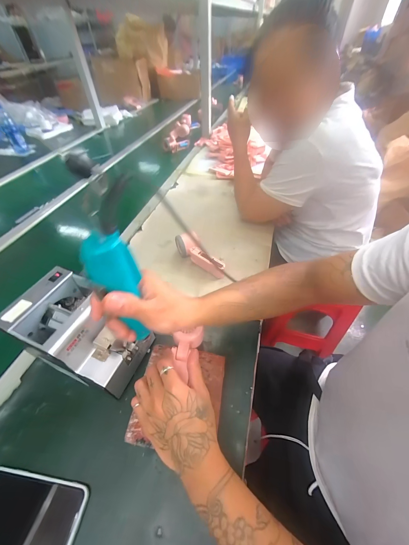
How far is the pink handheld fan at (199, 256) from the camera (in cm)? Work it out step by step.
Endpoints: (175, 238), (224, 275)
Actual size: about 15.8 cm
Size in pixels = sqrt((224 - 175)^2 + (275 - 238)^2) = 61 px
Focal length: about 220 px
Depth = focal length * actual size / size in pixels = 220 * 15.8 / 61 = 57.0 cm
